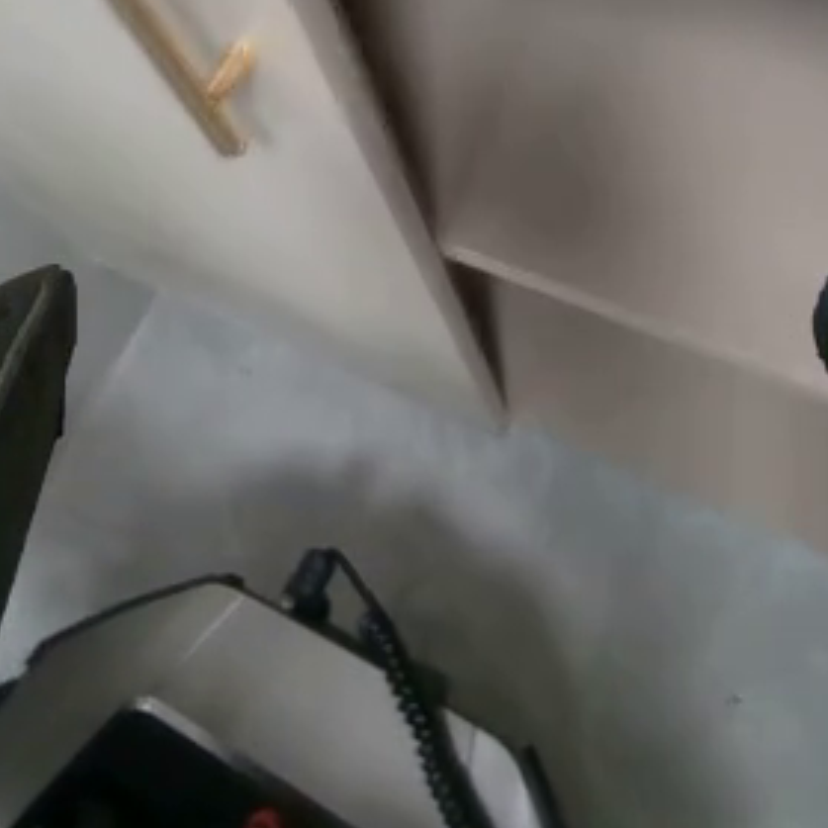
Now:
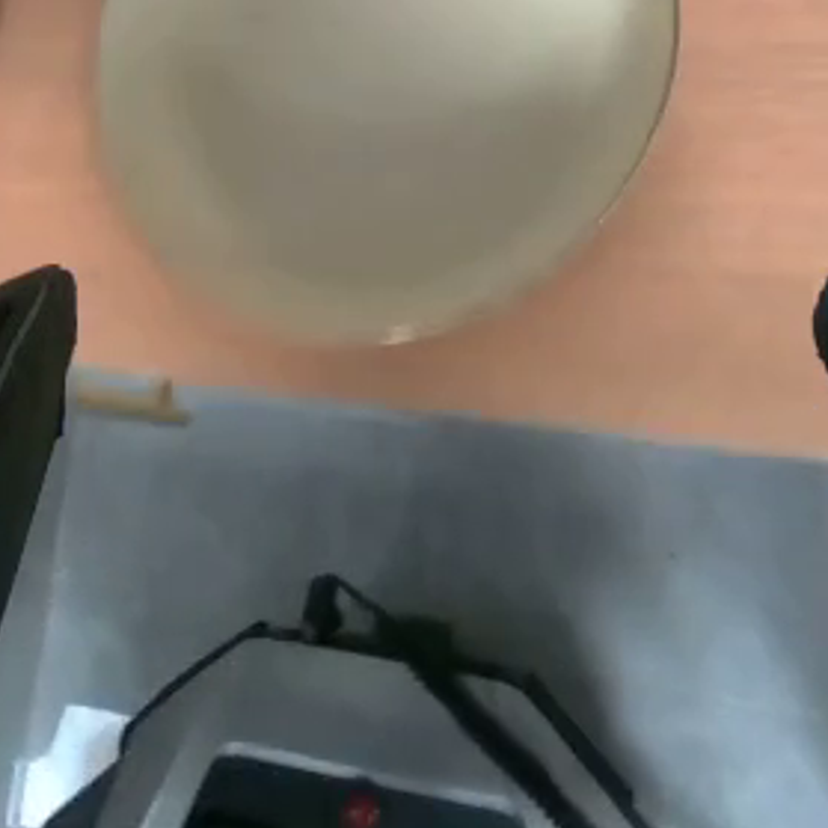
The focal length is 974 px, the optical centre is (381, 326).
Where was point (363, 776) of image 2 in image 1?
[286, 792]
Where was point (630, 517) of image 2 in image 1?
[695, 636]
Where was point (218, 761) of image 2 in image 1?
[124, 713]
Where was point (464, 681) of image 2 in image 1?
[446, 717]
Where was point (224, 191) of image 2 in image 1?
out of view
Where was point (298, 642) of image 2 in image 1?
[269, 607]
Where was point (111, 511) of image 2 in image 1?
[127, 443]
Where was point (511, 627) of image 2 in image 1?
[514, 719]
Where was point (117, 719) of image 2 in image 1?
hidden
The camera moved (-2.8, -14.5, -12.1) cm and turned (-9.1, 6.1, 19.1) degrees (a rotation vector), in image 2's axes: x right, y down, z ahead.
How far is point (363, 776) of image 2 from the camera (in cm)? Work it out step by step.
Match in image 1: (286, 792)
Lens distortion: small
Without the rotation = (286, 792) rotated by (9.1, -6.1, -19.1) degrees = (316, 641)
Parallax in y = 641 - 776 = -135 px
Pixels from centre = 641 - 326 = 315 px
Depth = (focal length * move down - pixels from centre * move ahead) / parallax = (974 * (-14.5) - 315 * (-12.1)) / (-135) = (-14123 - (-3811.5)) / (-135) = -10311.5 / (-135) = 76.4 cm
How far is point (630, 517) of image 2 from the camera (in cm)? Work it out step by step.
Match in image 1: (695, 636)
Lens distortion: small
Without the rotation = (695, 636) rotated by (9.1, -6.1, -19.1) degrees = (632, 374)
Parallax in y = 374 - 517 = -143 px
Pixels from centre = 374 - 326 = 48 px
Depth = (focal length * move down - pixels from centre * move ahead) / parallax = (974 * (-14.5) - 48 * (-12.1)) / (-143) = (-14123 - (-580.8)) / (-143) = -13542.2 / (-143) = 94.7 cm
